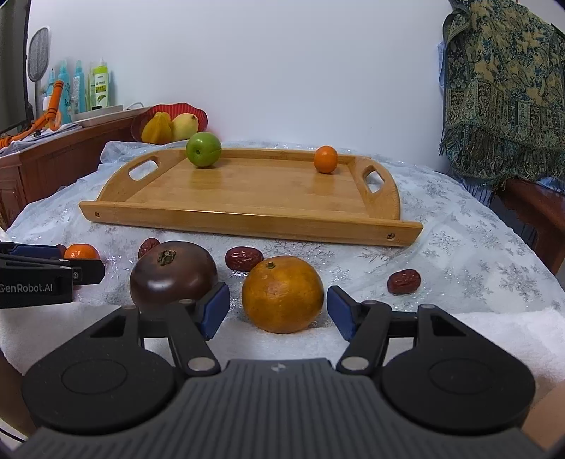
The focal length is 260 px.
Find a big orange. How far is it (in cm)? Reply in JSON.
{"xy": [283, 289], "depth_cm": 12.7}
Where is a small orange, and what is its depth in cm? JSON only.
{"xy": [326, 155], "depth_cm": 37.6}
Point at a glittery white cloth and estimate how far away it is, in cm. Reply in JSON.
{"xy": [475, 267], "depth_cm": 21.6}
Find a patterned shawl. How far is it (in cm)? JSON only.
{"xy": [483, 90], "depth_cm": 46.2}
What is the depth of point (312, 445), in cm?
3.3
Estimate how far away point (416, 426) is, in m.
0.03
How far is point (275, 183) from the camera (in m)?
0.35
